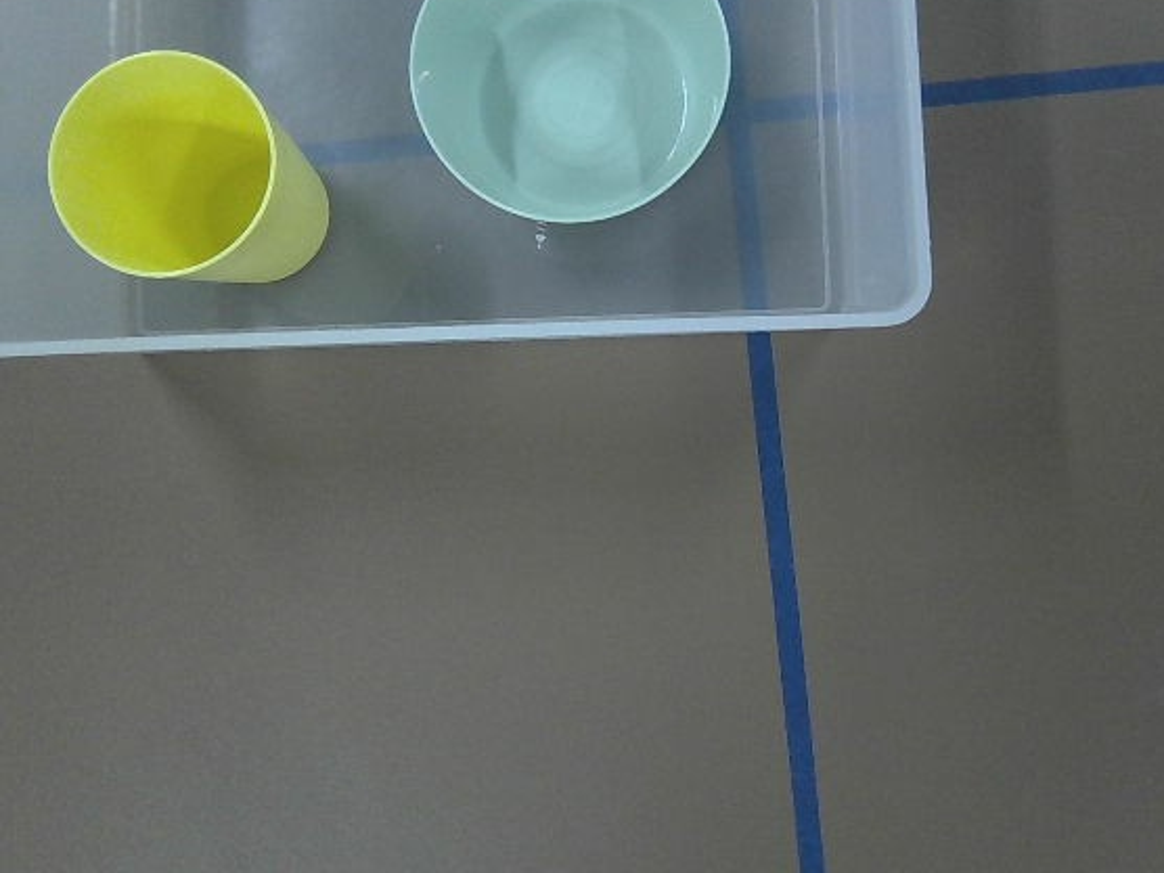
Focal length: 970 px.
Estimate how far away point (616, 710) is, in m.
0.396
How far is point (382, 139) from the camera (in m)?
0.410
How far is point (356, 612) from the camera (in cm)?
39.9
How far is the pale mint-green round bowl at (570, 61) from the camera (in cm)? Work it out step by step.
Physical size ~ 12.2 cm
Opposite edges: (409, 64), (729, 64)
Apparent size = 729 - 409 = 320 px
Depth = focal length * physical size / apparent size = 970 * 12.2 / 320 = 37.0 cm
